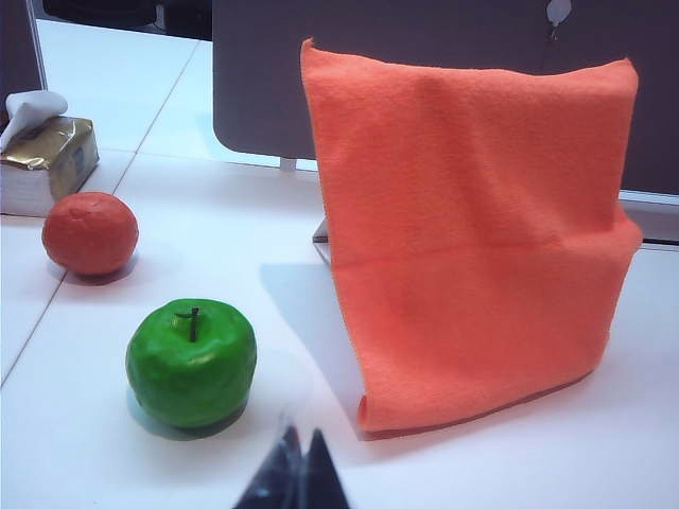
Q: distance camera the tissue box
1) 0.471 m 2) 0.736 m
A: 1)
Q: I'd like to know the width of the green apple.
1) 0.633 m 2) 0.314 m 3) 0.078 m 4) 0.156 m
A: 3)
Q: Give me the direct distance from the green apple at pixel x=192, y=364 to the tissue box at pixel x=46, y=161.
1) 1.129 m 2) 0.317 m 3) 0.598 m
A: 2)
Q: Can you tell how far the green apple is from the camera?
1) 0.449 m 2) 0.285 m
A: 2)
